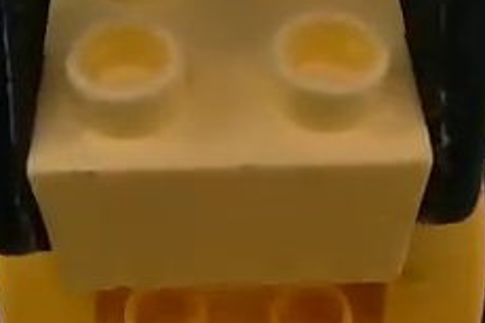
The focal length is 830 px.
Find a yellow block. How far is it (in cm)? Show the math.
Location: (230, 127)
Edge pixels: (40, 97), (413, 86)
Size in pixels = √((413 − 40)² + (97 − 86)²) = 373 px
True size ≈ 3.4 cm
Depth = focal length × true size / size in pixels = 830 × 3.4 / 373 = 7.6 cm
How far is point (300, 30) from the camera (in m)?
0.074
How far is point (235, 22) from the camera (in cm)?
7.8
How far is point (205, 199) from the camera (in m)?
0.073
